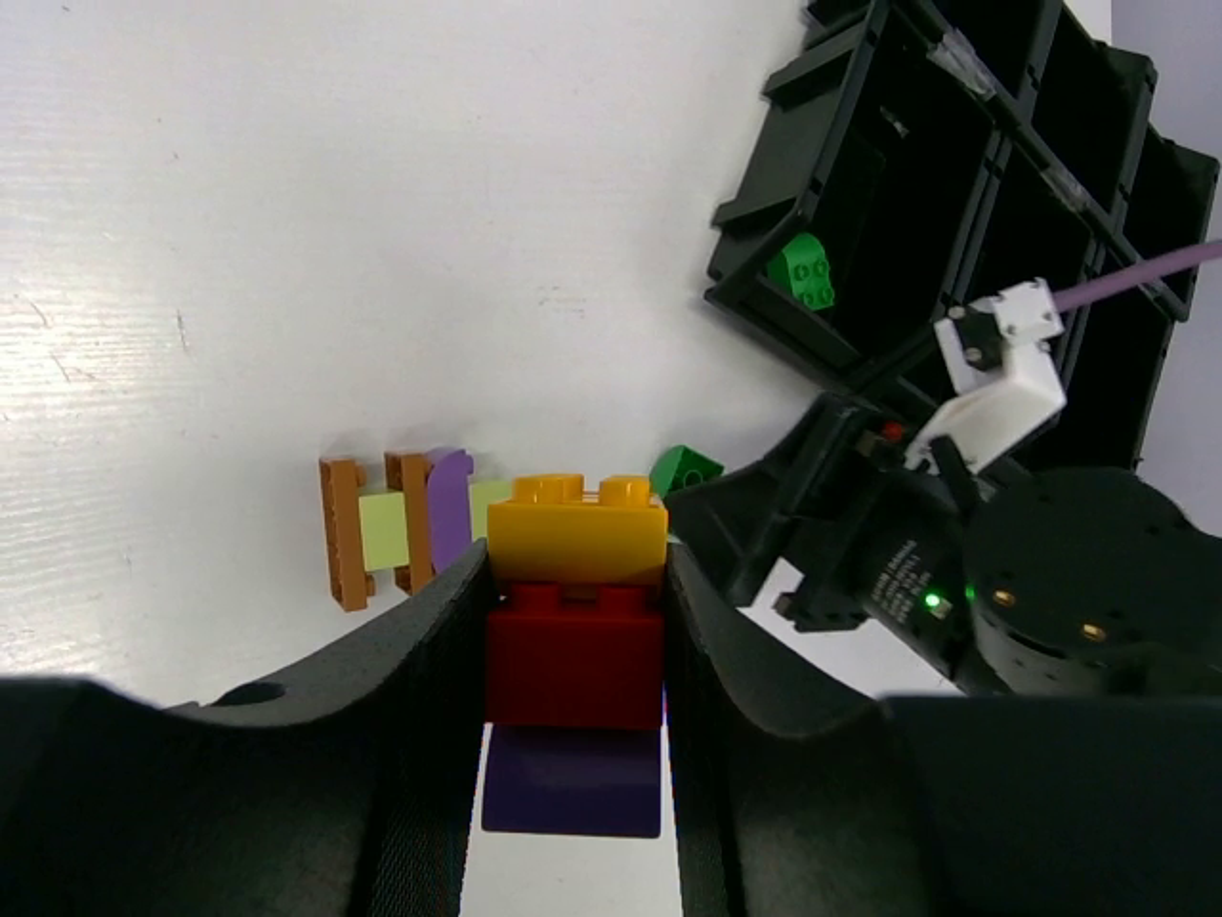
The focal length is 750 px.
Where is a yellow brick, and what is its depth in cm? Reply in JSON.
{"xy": [554, 533], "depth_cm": 12.9}
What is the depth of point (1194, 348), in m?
0.65
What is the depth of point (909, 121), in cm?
46.0
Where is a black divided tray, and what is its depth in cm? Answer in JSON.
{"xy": [944, 186], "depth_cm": 44.9}
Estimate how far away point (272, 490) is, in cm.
32.3
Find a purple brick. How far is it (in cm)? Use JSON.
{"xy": [554, 782], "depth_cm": 12.3}
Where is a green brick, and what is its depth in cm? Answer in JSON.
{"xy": [384, 511], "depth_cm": 31.6}
